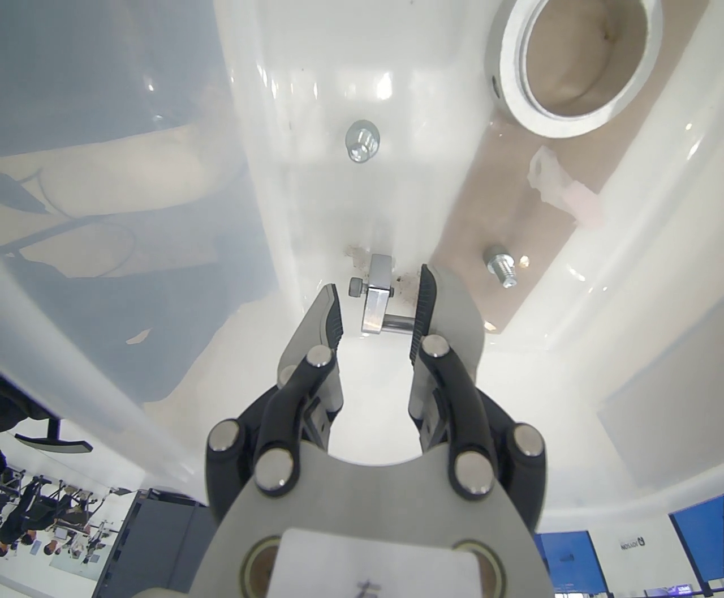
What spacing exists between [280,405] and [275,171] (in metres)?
0.087

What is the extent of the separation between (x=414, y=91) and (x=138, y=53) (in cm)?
9.3

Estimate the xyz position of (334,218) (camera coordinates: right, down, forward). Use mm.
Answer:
(-16, -30, 123)

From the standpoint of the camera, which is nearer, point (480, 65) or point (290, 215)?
point (480, 65)

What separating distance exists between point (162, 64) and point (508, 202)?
140mm

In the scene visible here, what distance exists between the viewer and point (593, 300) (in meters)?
0.157

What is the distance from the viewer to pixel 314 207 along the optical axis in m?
0.119

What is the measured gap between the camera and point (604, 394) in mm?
232

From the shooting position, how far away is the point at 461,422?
0.220 ft

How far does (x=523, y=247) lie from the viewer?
13.3 cm

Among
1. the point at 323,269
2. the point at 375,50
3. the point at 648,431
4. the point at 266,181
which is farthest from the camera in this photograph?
the point at 648,431

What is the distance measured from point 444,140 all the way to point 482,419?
95mm

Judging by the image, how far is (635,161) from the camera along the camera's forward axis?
0.106 m

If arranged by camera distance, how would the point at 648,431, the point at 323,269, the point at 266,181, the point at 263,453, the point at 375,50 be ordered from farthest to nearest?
the point at 648,431 > the point at 323,269 > the point at 266,181 > the point at 375,50 > the point at 263,453

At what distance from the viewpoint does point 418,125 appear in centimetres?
9.9

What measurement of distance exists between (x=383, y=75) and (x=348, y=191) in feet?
0.139

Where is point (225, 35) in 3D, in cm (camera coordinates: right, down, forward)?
(-4.5, -7.7, 7.9)

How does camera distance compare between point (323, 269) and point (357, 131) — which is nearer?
point (357, 131)

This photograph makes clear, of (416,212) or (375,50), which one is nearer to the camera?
(375,50)

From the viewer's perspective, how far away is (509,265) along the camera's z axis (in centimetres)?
13.0

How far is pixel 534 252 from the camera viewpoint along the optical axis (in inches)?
5.32

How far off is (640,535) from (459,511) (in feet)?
15.510

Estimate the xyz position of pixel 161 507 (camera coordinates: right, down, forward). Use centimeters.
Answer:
(-243.3, 259.9, 283.3)
